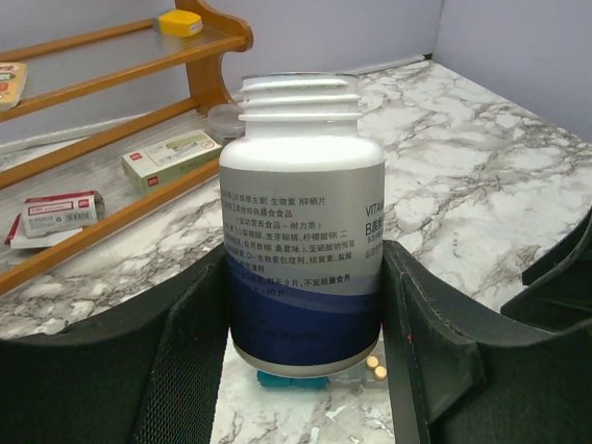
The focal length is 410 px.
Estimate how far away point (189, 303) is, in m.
0.09
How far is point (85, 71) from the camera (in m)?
0.43
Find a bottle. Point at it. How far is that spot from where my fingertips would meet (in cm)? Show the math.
Where the fingertips would meet: at (308, 250), depth ≈ 14.9 cm
Bottle: at (301, 180), depth ≈ 10.4 cm
Forward = object depth − fingertip depth = 10.4 − 14.9 = -4.5 cm
Right of the fingertips ≈ 0.1 cm
Down from the fingertips ≈ -2.3 cm
Distance = √(forward² + right² + down²) = √((-4.5)² + 0.1² + (-2.3)²) = 5.1 cm
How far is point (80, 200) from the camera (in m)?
0.44
